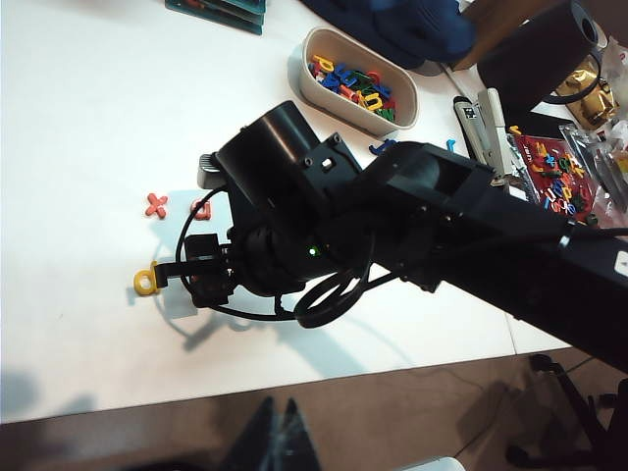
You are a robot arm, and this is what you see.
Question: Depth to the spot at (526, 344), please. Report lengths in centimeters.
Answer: 66.3 centimeters

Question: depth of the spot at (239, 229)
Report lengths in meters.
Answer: 0.359 meters

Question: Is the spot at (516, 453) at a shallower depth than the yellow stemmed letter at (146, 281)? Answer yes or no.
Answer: no

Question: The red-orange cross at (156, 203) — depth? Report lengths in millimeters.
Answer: 465 millimeters

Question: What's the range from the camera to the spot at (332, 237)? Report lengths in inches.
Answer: 10.3 inches

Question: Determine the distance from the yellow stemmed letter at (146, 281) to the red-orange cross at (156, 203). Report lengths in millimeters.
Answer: 83 millimeters

